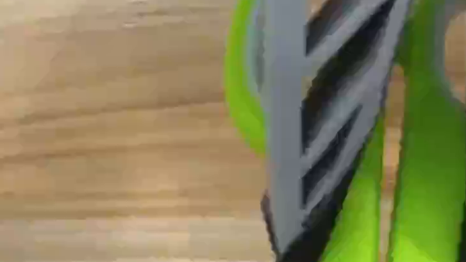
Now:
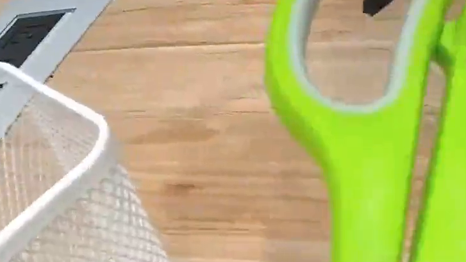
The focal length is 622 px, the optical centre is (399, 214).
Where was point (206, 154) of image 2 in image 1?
out of view
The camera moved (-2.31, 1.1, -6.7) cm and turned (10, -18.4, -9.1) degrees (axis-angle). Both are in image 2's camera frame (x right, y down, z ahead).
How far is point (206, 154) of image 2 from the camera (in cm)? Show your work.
In image 1: out of view, so can't triangulate
Estimated depth ≈ 32.7 cm
